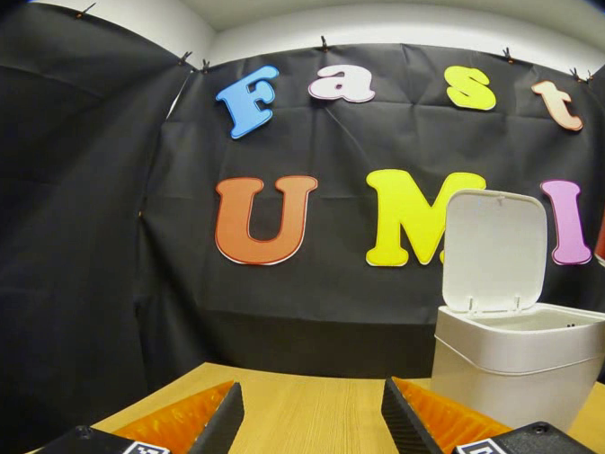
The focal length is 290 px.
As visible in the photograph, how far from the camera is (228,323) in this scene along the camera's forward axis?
0.713m

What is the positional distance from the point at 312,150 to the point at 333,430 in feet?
2.506

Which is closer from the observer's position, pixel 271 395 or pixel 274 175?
pixel 271 395

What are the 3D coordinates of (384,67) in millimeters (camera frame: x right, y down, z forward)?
(266, -637, 826)

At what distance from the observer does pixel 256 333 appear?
0.694 metres

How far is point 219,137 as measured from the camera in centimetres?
87.1

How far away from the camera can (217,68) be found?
950 mm

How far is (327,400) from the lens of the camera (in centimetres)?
48.7

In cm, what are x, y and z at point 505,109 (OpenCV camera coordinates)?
(65.8, -48.3, 71.0)

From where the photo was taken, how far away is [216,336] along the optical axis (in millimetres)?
714

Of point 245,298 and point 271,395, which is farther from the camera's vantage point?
point 245,298

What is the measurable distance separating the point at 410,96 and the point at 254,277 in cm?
77.8

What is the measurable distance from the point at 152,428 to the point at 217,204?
782 mm

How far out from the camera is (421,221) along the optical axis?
68.9cm

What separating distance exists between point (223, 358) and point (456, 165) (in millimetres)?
898

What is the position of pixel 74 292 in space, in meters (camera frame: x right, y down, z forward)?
(-0.581, 0.157, 0.539)

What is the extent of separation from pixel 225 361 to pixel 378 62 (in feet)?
3.930

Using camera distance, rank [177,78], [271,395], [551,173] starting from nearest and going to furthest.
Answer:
1. [271,395]
2. [551,173]
3. [177,78]

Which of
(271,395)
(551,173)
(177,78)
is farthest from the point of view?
(177,78)

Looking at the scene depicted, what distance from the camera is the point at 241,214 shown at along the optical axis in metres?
0.784

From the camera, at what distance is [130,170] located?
0.751 metres

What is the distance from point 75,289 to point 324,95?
94.9cm
